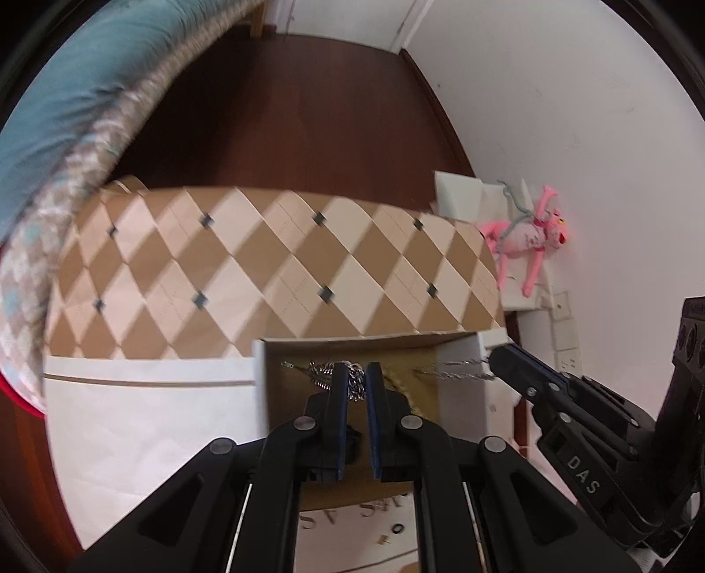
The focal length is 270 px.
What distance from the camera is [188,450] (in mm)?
179

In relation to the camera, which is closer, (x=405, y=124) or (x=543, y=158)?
(x=543, y=158)

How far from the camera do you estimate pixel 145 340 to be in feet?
0.633

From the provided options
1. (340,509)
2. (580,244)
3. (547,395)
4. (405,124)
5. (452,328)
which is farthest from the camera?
(405,124)

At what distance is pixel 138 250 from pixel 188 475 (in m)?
0.256

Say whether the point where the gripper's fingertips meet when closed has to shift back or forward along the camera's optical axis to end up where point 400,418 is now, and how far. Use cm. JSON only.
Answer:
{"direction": "back", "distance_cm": 4.6}

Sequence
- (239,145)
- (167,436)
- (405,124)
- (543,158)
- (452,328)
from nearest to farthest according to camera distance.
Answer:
(167,436)
(452,328)
(543,158)
(239,145)
(405,124)

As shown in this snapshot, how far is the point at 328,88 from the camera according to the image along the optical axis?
1.038 meters

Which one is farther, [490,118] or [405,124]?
[405,124]

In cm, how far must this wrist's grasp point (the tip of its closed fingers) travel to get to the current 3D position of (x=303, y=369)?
11.2

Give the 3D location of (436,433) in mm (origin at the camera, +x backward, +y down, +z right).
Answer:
(-74, 42, 26)

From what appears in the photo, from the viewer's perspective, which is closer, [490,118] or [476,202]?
[476,202]

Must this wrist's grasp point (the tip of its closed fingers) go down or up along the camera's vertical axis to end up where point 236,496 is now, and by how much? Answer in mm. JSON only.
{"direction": "down", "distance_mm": 23}

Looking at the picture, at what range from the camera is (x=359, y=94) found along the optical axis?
3.581ft

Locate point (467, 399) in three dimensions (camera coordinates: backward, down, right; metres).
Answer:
(-0.220, 0.092, 0.104)

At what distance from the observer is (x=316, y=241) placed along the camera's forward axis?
0.891 ft

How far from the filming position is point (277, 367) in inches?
8.79

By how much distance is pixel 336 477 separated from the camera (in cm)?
6.8

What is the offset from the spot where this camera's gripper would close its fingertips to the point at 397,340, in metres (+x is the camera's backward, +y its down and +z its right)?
(-0.078, -0.002, 0.034)

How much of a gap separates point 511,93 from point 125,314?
1269 mm

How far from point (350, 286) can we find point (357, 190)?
2.371 feet

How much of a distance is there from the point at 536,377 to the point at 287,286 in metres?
0.216

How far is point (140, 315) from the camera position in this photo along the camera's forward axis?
0.645ft

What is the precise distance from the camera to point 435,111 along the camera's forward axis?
1188 mm

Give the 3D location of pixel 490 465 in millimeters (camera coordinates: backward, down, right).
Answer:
(-58, 47, 38)

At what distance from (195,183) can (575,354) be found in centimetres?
129.2

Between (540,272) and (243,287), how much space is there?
0.823 m
